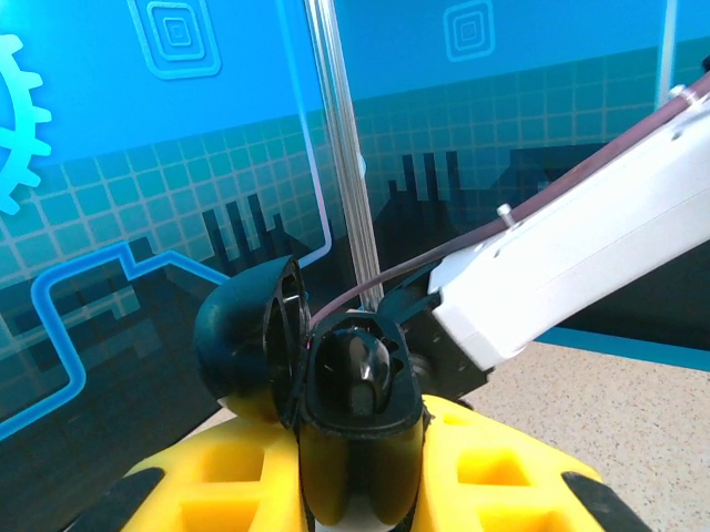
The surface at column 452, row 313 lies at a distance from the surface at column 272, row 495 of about 0.18m.
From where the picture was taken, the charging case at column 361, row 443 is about 0.06m away.
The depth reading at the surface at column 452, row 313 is 0.23m.
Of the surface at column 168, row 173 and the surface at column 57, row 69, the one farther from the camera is the surface at column 168, row 173.
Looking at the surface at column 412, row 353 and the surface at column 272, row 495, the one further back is the surface at column 412, row 353.
